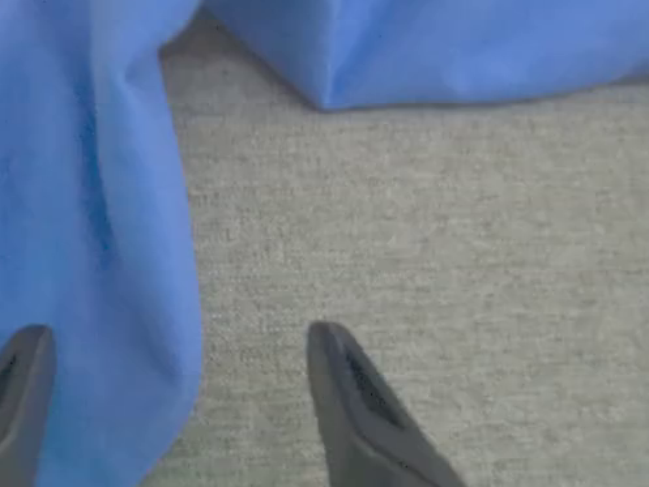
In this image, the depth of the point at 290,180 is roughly 139 mm.
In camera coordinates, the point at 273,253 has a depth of 132 mm.
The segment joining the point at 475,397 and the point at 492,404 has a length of 4 mm.
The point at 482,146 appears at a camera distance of 155 mm.
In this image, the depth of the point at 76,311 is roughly 120 mm.
